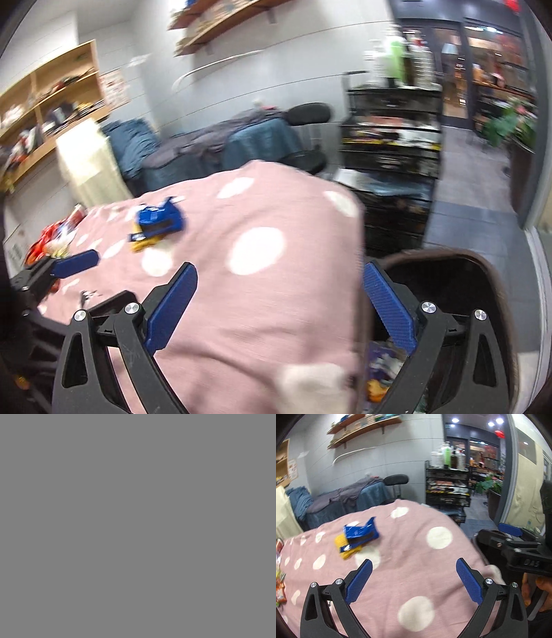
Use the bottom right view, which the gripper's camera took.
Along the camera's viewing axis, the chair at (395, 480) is forty-six inches out.
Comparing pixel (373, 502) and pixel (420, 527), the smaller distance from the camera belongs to pixel (420, 527).
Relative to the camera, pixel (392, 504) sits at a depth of sixteen inches.
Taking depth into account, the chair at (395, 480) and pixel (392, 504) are thirty-six inches apart.
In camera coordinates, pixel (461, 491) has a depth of twenty-six inches.
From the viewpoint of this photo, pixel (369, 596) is seven inches away.
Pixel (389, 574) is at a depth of nine inches.
